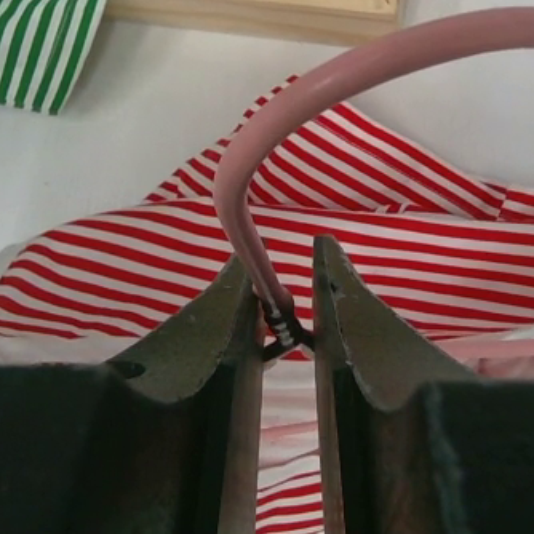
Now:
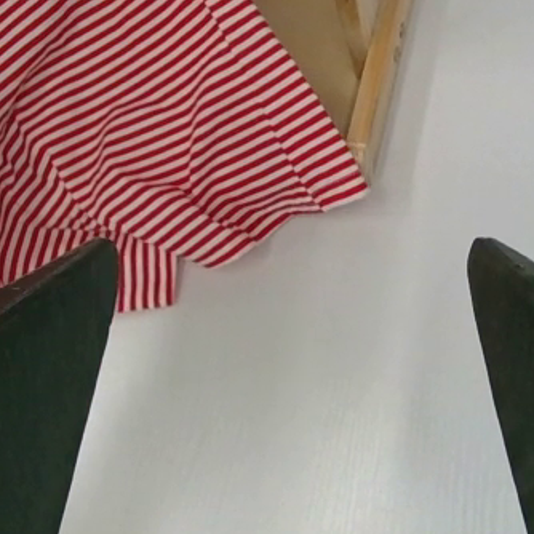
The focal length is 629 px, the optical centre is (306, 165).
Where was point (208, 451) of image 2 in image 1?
hidden
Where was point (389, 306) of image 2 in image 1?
hidden
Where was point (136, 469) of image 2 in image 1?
hidden
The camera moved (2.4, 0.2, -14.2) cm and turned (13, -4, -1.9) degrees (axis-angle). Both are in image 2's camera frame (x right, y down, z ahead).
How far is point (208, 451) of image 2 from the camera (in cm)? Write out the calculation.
In image 1: hidden, so can't triangulate
Depth by eye ≈ 43.8 cm
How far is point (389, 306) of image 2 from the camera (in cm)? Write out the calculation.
In image 1: hidden, so can't triangulate
Depth by eye ≈ 45.1 cm
